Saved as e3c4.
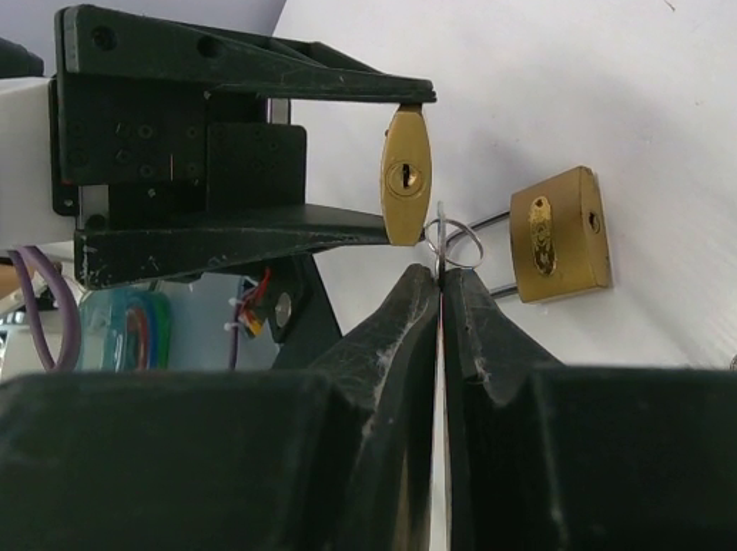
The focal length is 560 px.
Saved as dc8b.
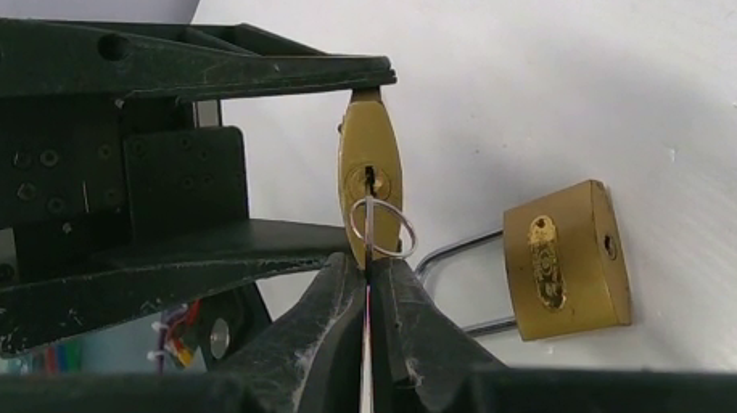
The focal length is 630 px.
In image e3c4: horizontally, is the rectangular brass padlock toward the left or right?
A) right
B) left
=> A
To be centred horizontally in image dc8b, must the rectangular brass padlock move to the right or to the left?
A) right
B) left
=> B
